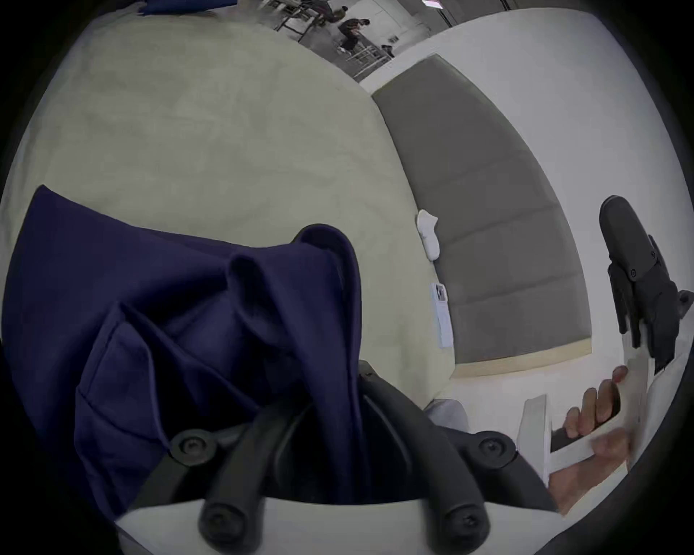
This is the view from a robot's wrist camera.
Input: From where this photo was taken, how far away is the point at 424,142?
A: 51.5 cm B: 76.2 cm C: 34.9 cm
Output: A
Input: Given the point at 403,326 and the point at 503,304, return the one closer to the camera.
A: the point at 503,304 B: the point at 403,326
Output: B
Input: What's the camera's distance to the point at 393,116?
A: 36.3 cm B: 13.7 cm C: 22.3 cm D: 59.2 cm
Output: D
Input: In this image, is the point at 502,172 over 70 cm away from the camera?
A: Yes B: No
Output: B
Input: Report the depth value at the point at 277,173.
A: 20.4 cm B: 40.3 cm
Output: A
